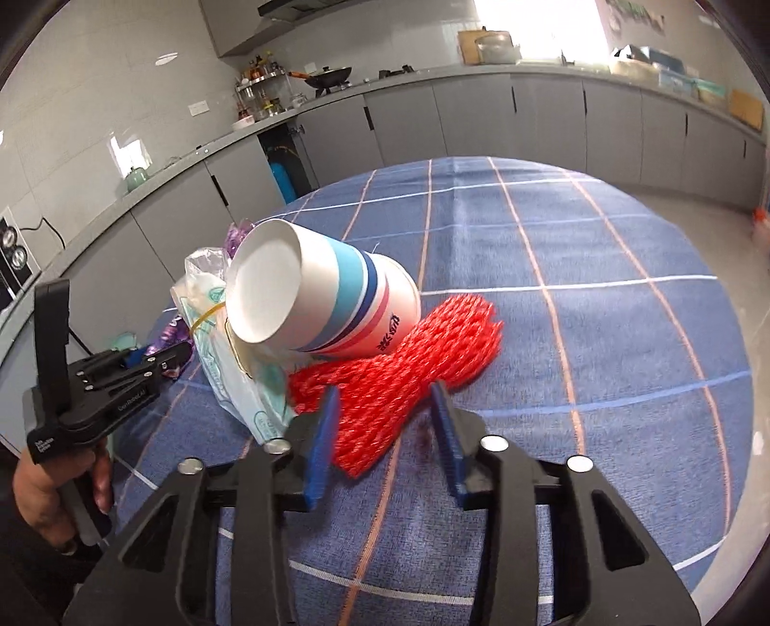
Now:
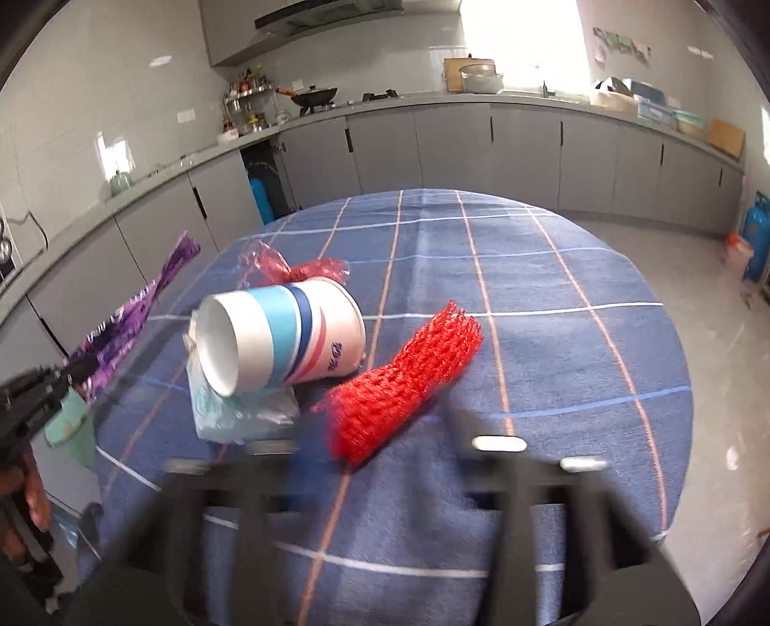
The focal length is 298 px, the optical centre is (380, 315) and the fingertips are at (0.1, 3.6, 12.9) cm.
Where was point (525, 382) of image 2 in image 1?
[591, 367]
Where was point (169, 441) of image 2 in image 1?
[184, 443]
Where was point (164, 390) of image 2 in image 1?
[182, 388]
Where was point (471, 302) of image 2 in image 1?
[521, 274]
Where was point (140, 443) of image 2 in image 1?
[154, 446]
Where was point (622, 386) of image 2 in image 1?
[690, 371]
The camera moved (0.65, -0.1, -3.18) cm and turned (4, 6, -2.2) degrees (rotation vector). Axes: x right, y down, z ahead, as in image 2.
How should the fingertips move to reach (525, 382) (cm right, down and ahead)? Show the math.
Same point in image 1: (591, 367)
Lens distortion: too large to triangulate
Depth by eye ≈ 17.2 cm
Right of the camera ≈ 9.3 cm
Down from the camera ≈ 4.3 cm
From the fingertips = (right, down, depth) − fingertips = (9.3, 4.3, 17.2) − (0.1, 3.6, 12.9) = (9.2, 0.7, 4.3) cm
Between the fingers? no
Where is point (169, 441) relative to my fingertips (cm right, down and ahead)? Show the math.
Same point in image 1: (184, 443)
Lens distortion: too large to triangulate
Depth by eye ≈ 16.9 cm
Right of the camera ≈ -16.1 cm
Down from the camera ≈ 9.6 cm
From the fingertips = (right, down, depth) − fingertips = (-16.1, 9.6, 16.9) − (0.1, 3.6, 12.9) = (-16.2, 6.0, 4.0) cm
Between the fingers? no
